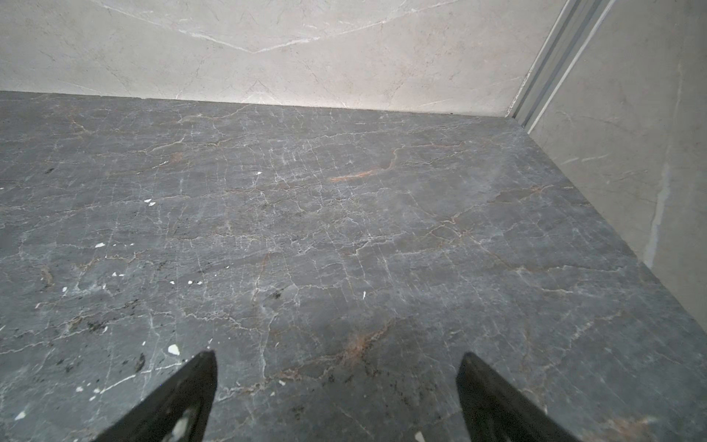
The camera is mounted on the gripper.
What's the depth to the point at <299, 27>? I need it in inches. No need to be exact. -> 14 inches.
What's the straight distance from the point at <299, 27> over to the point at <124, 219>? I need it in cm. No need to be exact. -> 32 centimetres.
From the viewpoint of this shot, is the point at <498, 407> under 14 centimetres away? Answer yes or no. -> Yes.
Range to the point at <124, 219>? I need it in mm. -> 232 millimetres.
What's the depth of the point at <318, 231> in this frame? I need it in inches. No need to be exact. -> 9 inches.
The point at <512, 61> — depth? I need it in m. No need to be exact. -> 0.38 metres.
